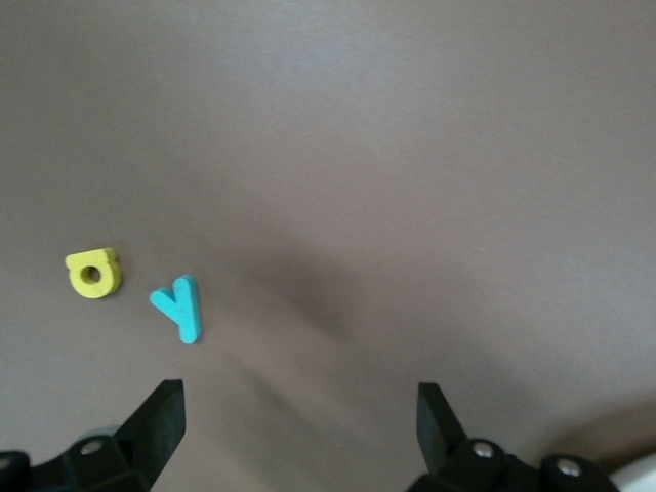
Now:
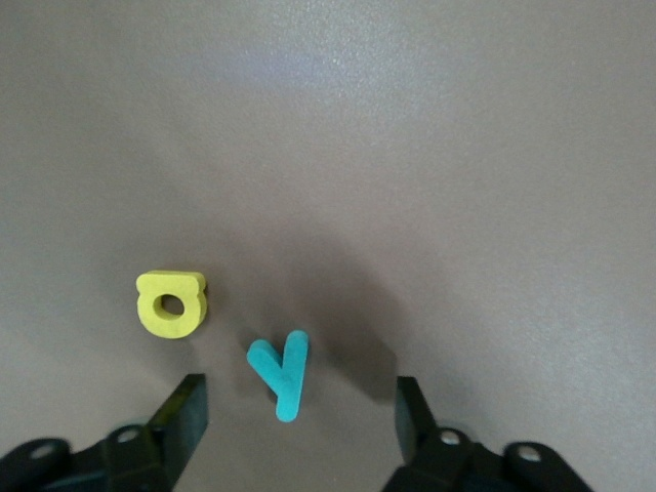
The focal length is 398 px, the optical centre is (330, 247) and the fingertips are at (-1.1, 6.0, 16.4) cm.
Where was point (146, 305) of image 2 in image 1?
[75, 277]
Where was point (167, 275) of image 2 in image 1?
[85, 252]
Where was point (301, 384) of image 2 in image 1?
[194, 313]
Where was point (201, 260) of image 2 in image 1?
[109, 238]
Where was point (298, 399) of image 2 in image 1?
[194, 324]
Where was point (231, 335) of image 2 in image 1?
[141, 288]
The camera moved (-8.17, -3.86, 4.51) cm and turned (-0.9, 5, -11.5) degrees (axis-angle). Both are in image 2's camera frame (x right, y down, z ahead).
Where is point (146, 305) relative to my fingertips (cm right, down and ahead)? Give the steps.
Same point in image 1: (75, 277)
Lens distortion: small
Without the rotation = (75, 277) rotated by (0.9, -5, 11.5) degrees = (23, 214)
Disparity in x = 23 - 146 = -123 px
Pixels from centre = 23 - 330 = -307 px
Depth = (focal length * move right - pixels from centre * move ahead) / disparity = (398 * (-8.17) - (-307) * 4.51) / (-123) = (-3251.66 - (-1384.57)) / (-123) = -1867.09 / (-123) = 15.2 cm
Right of the camera = (x - centre x) * depth / focal length = (146 - 330) * 15.2 / 398 = -7.0 cm
Down from the camera = (y - centre y) * depth / focal length = (305 - 247) * 15.2 / 398 = 2.2 cm
Offset = (right, down, depth) - fingertips = (-7.0, 2.2, 15.2) - (-1.1, 6.0, 16.4) = (-5.9, -3.8, -1.2) cm
If I closed now, would that point be between the fingertips? no
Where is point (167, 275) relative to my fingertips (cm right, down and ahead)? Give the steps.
Same point in image 1: (85, 252)
Lens distortion: small
Without the rotation = (85, 252) rotated by (0.9, -5, 11.5) degrees = (39, 190)
Disparity in x = 39 - 167 = -128 px
Pixels from centre = 39 - 330 = -291 px
Depth = (focal length * move right - pixels from centre * move ahead) / disparity = (398 * (-8.17) - (-291) * 4.51) / (-128) = (-3251.66 - (-1312.41)) / (-128) = -1939.25 / (-128) = 15.2 cm
Right of the camera = (x - centre x) * depth / focal length = (167 - 330) * 15.2 / 398 = -6.2 cm
Down from the camera = (y - centre y) * depth / focal length = (275 - 247) * 15.2 / 398 = 1.1 cm
Offset = (right, down, depth) - fingertips = (-6.2, 1.1, 15.2) - (-1.1, 6.0, 16.4) = (-5.1, -4.9, -1.2) cm
If I closed now, would that point be between the fingertips? no
